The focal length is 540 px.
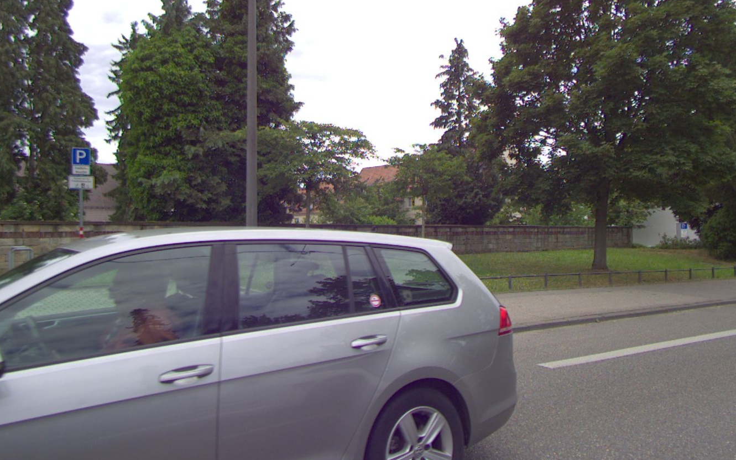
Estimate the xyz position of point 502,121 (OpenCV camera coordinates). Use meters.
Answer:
(4.66, -3.63, 19.16)

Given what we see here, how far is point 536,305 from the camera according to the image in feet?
11.7

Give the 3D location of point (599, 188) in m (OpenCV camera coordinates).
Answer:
(7.53, -1.31, 18.28)

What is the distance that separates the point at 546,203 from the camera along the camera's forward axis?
18.4 m

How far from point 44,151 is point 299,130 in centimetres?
2626

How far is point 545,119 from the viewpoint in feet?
61.3

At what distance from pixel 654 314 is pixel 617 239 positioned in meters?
25.1

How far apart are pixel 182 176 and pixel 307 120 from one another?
4.36 metres

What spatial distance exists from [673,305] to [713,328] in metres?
2.96

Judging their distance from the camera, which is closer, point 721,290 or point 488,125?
point 721,290

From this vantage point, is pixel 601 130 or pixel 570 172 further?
pixel 601 130

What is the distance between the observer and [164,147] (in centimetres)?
1703

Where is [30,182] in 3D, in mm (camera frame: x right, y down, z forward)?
(-19954, -2684, 30933)

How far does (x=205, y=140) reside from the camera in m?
16.6

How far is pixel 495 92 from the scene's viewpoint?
17773 mm

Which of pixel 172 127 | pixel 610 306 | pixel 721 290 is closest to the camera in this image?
pixel 610 306

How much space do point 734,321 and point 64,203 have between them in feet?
103

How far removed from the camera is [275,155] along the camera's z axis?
617 inches

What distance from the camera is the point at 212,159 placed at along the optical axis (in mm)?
17545

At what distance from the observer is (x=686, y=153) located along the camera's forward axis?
15214mm

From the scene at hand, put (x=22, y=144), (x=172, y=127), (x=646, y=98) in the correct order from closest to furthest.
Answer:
(x=646, y=98) → (x=172, y=127) → (x=22, y=144)

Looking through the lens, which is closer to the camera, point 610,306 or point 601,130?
point 610,306

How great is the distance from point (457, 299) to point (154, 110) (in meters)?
16.0
